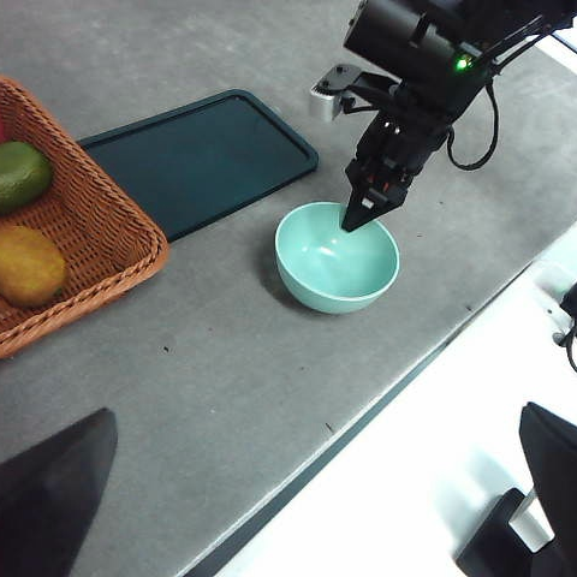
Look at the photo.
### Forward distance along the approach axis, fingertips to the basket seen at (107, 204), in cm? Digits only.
37.7

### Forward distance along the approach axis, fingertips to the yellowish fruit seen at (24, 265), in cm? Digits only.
30.6

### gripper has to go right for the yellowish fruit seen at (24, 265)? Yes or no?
no

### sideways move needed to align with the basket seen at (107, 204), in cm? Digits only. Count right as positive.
-19.0

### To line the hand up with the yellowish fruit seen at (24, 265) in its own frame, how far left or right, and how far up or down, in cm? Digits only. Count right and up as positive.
[-23.4, -6.2]

